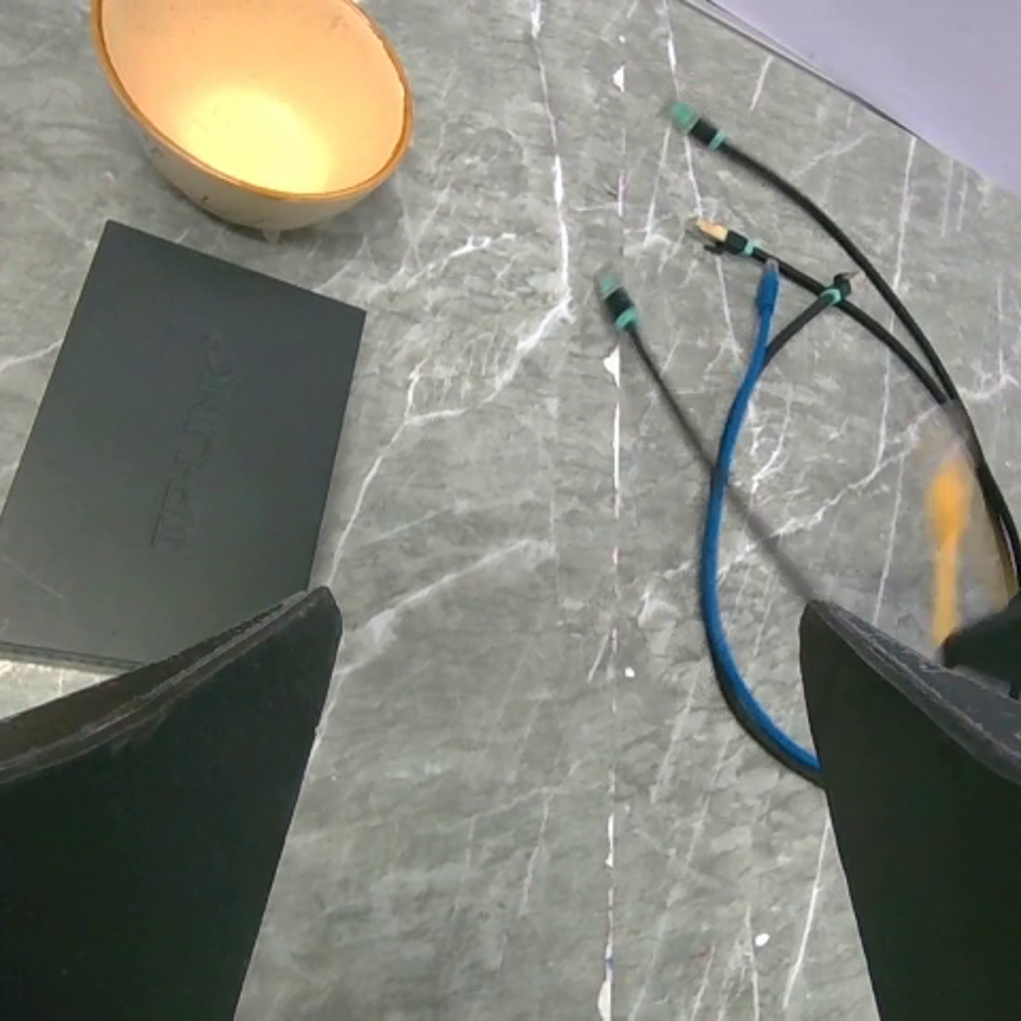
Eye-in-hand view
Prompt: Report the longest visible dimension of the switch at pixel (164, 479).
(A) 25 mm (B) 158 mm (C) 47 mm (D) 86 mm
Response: B

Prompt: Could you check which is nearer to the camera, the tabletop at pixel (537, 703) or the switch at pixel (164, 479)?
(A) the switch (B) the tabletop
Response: A

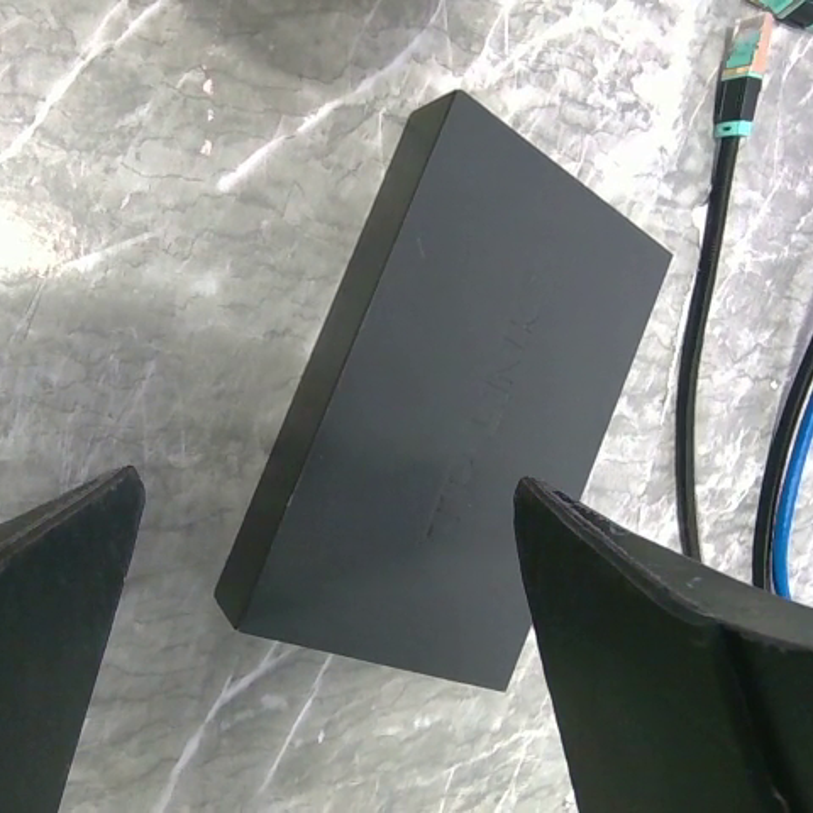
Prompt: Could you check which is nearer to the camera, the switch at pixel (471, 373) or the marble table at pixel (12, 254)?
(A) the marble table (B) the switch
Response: A

